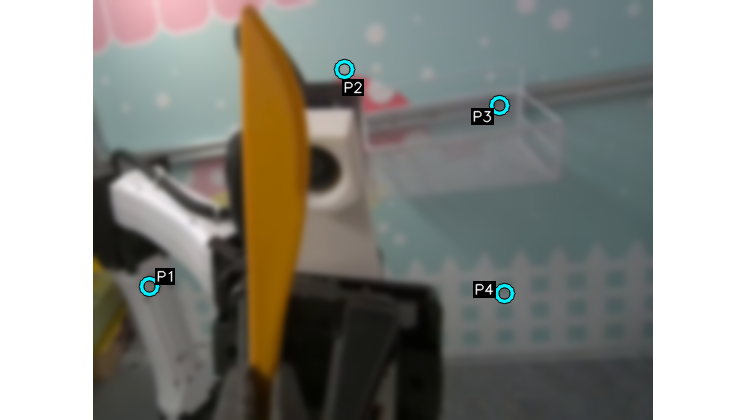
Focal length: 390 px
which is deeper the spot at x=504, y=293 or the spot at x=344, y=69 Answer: The spot at x=504, y=293
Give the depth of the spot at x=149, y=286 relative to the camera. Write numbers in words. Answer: Seventeen inches
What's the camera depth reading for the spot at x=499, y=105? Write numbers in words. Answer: Twenty-eight inches
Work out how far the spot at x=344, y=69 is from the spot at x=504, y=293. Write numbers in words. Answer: Nineteen inches
